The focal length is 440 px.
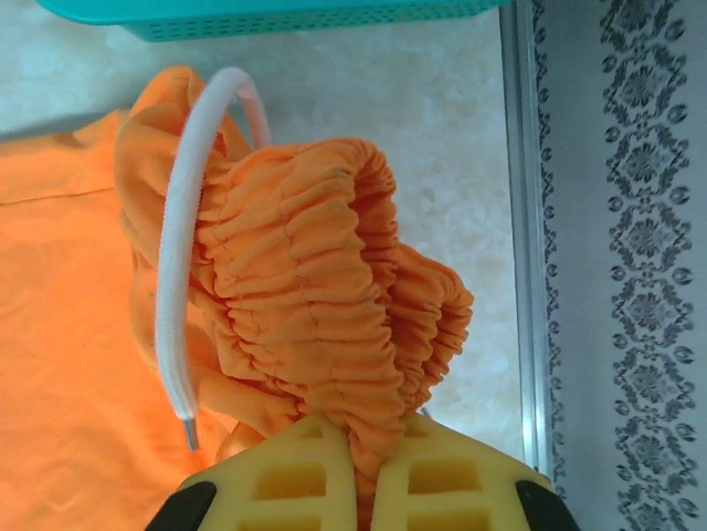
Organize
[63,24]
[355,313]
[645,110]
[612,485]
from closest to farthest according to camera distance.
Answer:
[355,313] < [63,24] < [645,110] < [612,485]

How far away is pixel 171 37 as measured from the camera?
0.967 feet

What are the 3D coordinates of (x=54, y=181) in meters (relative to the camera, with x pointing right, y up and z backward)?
(-0.191, 0.056, -0.275)

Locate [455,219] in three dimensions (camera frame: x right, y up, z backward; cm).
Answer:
(8.8, 4.4, -37.5)

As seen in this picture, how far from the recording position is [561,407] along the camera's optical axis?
1.447 feet

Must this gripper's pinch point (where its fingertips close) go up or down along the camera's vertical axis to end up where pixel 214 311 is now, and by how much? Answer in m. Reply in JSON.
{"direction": "up", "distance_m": 0.027}

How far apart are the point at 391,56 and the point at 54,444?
0.376 m

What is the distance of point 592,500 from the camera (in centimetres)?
41.3

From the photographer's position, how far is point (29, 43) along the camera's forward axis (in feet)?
0.936

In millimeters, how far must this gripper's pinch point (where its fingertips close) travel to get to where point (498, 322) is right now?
323

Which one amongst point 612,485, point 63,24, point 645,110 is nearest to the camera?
point 63,24

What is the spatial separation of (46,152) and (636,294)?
1.450 feet

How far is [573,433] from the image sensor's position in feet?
1.407

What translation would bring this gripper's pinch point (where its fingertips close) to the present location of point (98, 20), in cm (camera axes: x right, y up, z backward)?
(-12.2, 15.5, -11.2)

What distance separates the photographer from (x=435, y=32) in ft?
1.195

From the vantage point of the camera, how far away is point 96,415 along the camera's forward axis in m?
0.288

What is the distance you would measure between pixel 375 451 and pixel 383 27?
36.2 centimetres

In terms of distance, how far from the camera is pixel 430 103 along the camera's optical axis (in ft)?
1.198

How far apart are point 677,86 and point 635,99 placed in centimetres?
3.3

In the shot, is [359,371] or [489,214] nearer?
[359,371]

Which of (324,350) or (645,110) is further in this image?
(645,110)

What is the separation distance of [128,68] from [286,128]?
11.6cm

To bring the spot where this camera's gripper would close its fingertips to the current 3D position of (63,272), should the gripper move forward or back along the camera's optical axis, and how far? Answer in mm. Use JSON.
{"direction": "forward", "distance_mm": 191}

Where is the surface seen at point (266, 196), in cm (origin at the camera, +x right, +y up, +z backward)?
(-1.6, 1.3, -7.8)

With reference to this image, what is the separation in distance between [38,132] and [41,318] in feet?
0.408

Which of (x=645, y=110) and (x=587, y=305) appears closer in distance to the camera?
(x=645, y=110)

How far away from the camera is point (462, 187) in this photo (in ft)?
1.233
